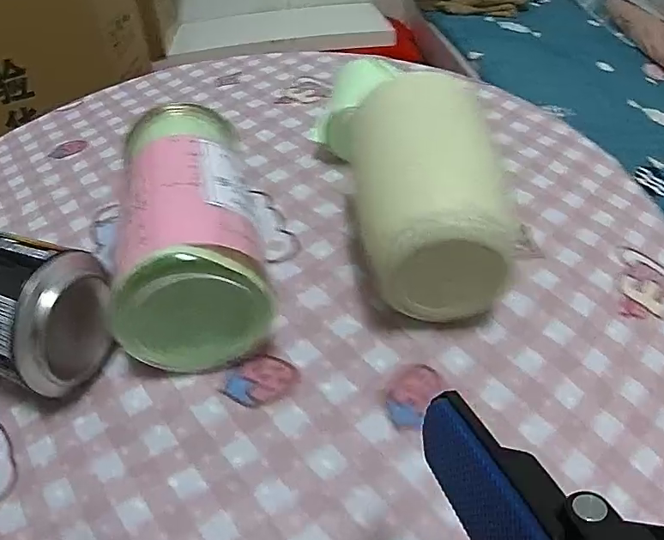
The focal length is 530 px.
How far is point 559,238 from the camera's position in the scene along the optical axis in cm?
28.2

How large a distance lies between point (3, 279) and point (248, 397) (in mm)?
113

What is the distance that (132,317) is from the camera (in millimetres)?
196

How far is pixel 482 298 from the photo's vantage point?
0.225 metres

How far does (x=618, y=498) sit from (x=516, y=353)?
3.23 inches

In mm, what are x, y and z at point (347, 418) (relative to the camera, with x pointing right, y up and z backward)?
(8, -60, -210)

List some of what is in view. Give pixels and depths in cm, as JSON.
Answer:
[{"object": "round pink-checked table", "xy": [294, 504], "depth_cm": 18.3}, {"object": "pink-and-green cylindrical tin", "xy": [184, 265], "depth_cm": 18.8}, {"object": "blue-and-black can", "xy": [3, 295], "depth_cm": 17.6}, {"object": "pale cream tumbler", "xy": [431, 204], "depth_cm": 20.5}]

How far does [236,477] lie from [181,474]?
2.2 cm

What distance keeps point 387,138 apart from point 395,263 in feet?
0.203

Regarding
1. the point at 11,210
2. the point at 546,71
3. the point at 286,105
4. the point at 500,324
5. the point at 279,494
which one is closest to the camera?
the point at 279,494

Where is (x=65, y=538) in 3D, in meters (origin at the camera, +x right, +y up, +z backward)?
(-0.096, -0.106, -0.167)

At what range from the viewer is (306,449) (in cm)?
20.0

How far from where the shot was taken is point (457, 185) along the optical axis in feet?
0.682

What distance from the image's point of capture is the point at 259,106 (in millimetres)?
406

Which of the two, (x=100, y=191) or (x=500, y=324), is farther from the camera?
(x=100, y=191)

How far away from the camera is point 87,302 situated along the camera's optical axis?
0.204m

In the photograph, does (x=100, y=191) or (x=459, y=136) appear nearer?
(x=459, y=136)

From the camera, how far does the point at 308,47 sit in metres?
1.359
